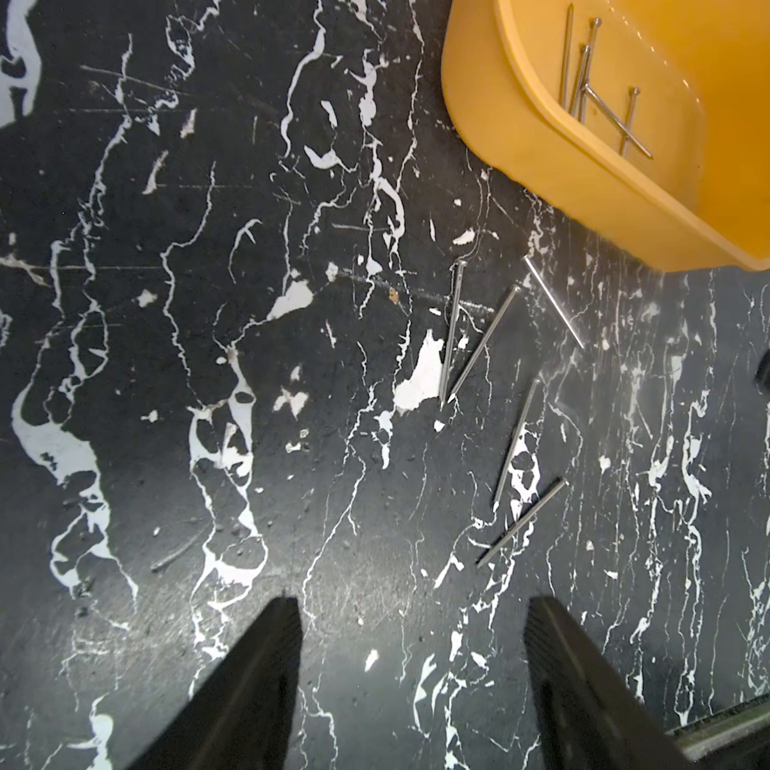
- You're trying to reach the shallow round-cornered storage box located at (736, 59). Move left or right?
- right
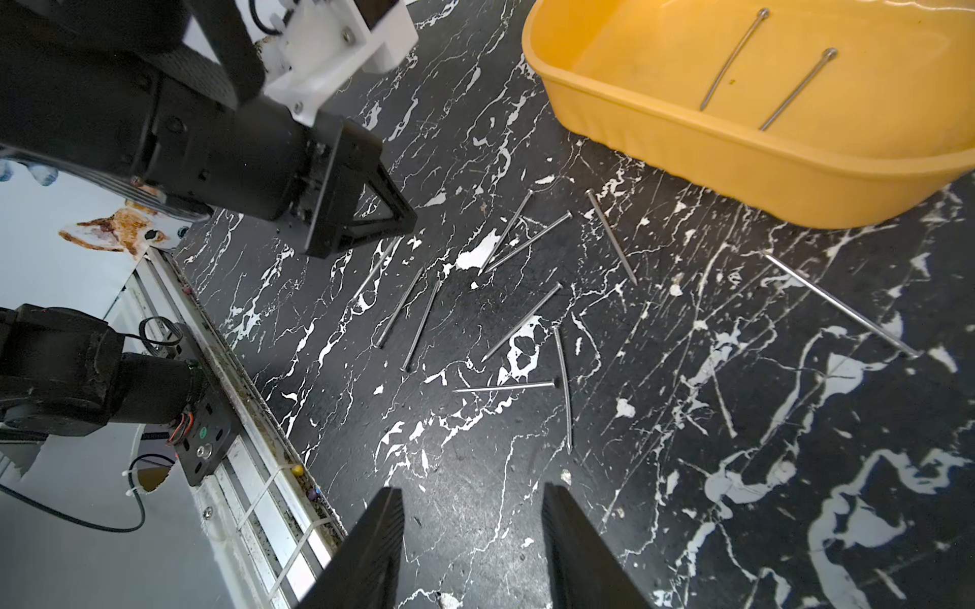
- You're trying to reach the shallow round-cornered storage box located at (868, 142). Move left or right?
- right
